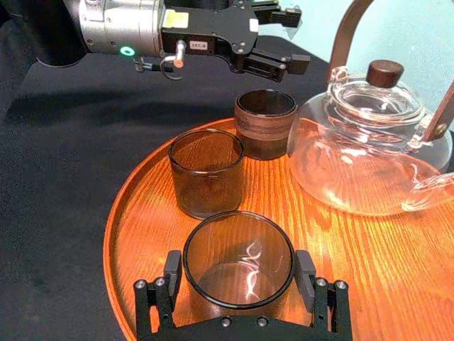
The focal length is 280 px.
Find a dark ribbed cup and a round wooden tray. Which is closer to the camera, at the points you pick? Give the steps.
Dark ribbed cup: at (264, 122), depth ≈ 29.6 cm
Round wooden tray: at (142, 234), depth ≈ 24.7 cm
Compare the depths: 24.7 < 29.6
Closer to the camera: round wooden tray
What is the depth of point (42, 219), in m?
0.266
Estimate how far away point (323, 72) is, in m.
0.553
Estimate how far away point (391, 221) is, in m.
0.257
